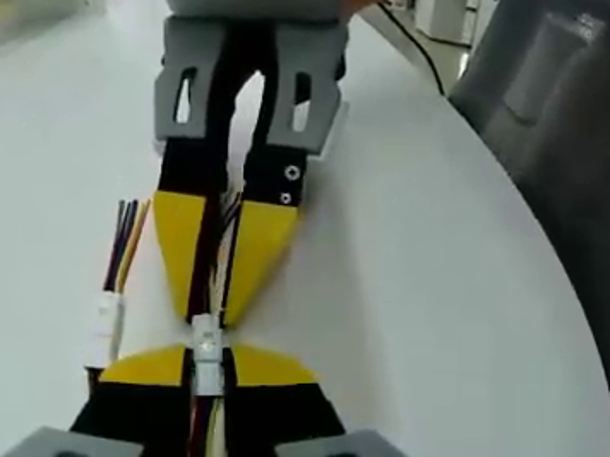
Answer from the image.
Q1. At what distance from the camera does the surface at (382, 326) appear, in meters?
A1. 0.146

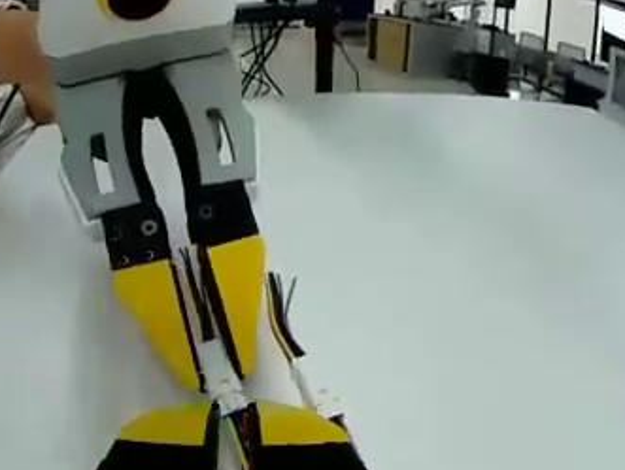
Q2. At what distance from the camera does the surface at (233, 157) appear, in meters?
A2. 0.153

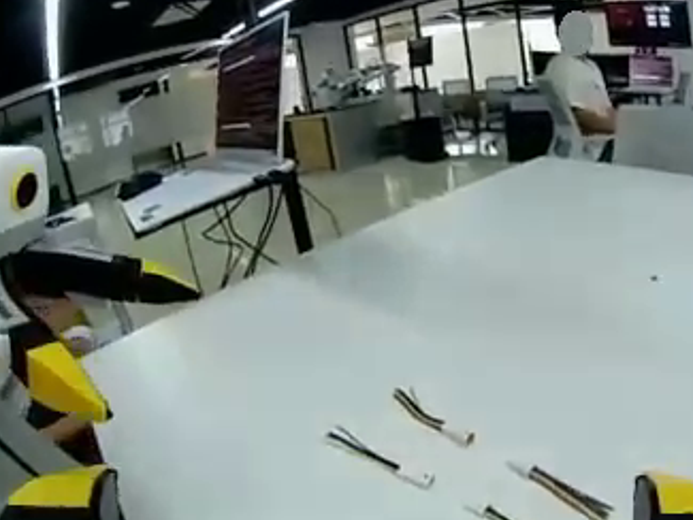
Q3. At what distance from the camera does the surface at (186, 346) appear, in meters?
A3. 0.530

